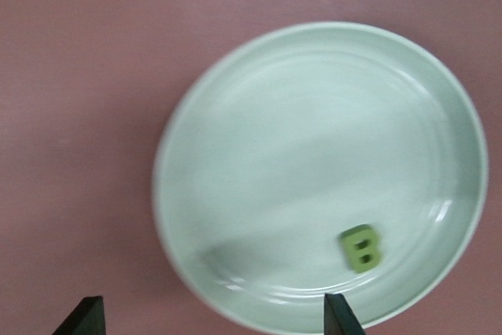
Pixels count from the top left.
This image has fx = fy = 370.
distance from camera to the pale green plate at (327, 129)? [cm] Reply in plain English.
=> The camera is 23.3 cm from the pale green plate.
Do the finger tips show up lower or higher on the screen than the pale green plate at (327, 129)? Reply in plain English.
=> The finger tips are lower in the photo.
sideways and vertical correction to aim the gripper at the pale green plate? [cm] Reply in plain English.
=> Slide 6.7 cm to the right and 7.4 cm up.
